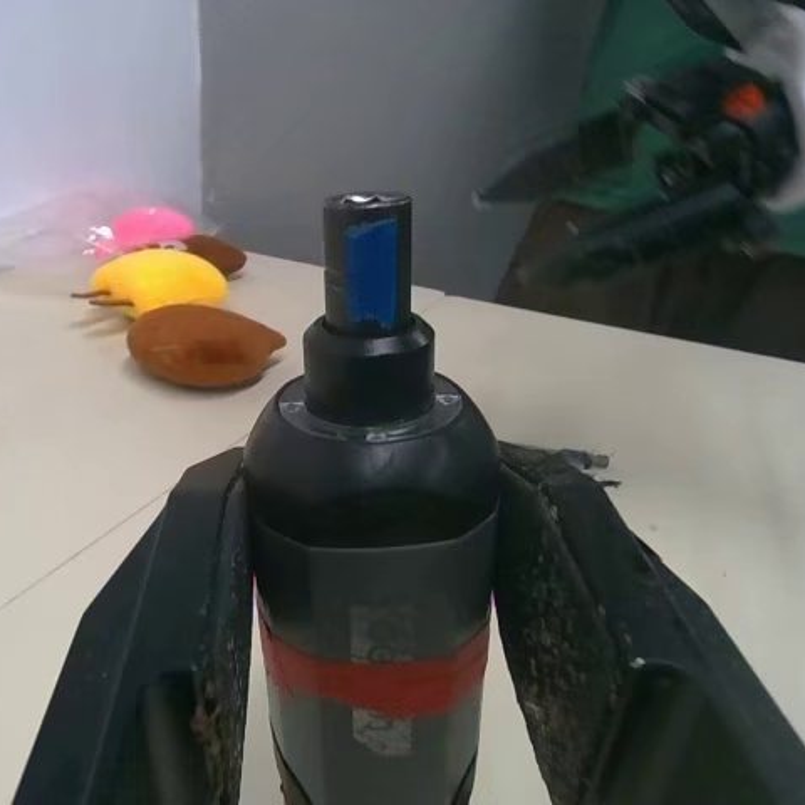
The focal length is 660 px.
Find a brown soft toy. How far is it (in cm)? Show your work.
Pixel: (188, 344)
Edge pixels: (128, 332), (268, 360)
Span in pixels = sqrt((268 - 128)^2 + (360 - 332)^2) = 143 px
Actual span: about 9.7 cm
Depth = focal length * actual span / span in pixels = 660 * 9.7 / 143 = 44.8 cm
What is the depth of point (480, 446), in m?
0.08
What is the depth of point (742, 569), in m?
0.29
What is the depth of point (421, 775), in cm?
9.1
